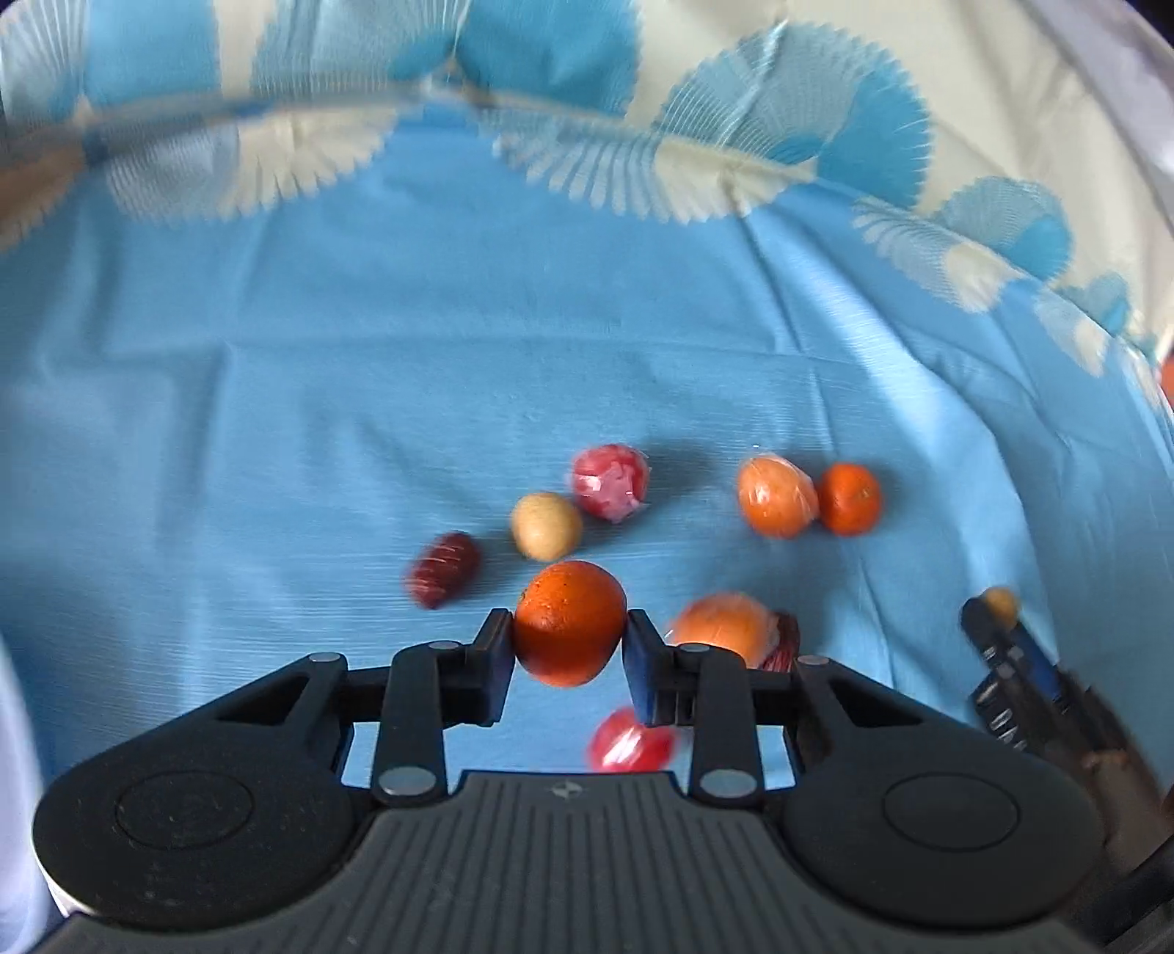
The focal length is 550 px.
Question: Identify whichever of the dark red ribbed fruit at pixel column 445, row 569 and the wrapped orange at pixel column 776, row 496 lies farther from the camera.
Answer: It's the wrapped orange.

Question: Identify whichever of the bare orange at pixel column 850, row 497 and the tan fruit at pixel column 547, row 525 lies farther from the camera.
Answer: It's the bare orange.

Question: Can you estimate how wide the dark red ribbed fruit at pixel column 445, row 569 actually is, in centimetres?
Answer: Something like 2.2 centimetres.

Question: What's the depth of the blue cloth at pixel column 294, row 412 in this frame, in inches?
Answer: I'd say 8.7 inches.

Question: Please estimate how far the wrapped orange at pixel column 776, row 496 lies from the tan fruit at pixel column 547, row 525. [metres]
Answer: Estimated: 0.105 metres.

